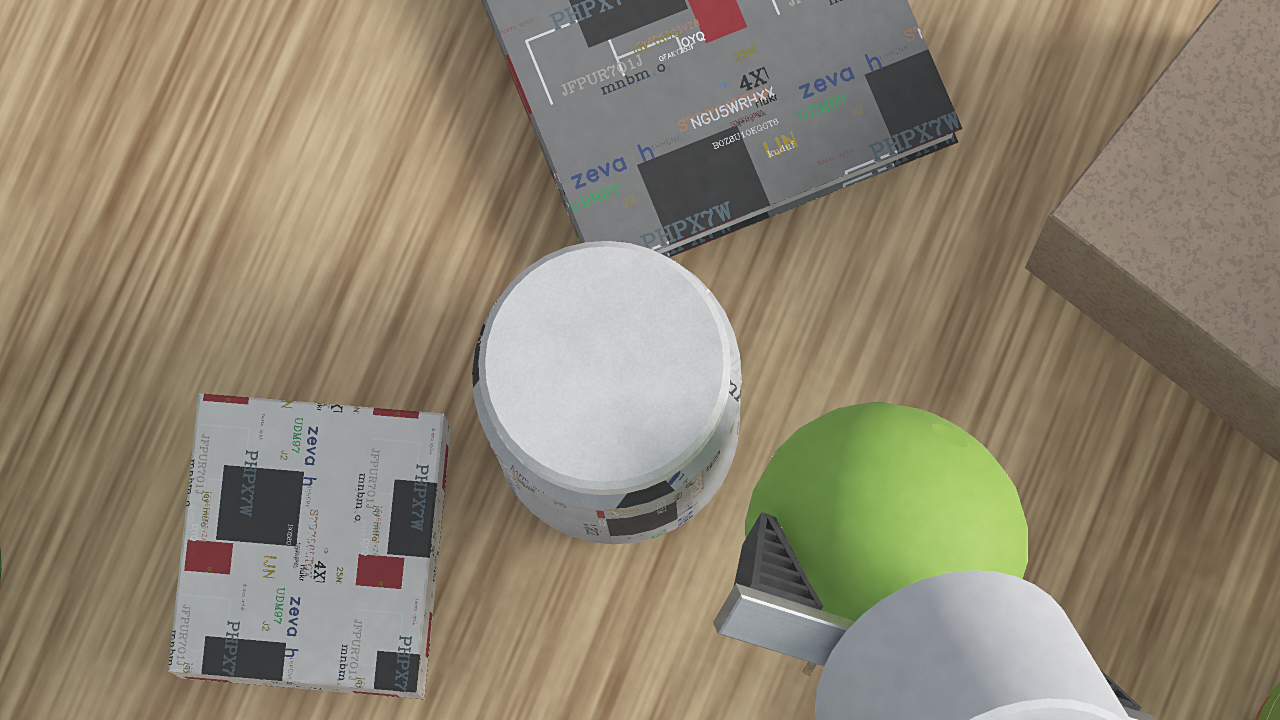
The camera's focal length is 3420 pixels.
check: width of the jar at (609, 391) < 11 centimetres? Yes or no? yes
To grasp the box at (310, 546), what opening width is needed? 7.5 centimetres
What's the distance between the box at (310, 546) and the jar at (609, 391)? 12.5 centimetres
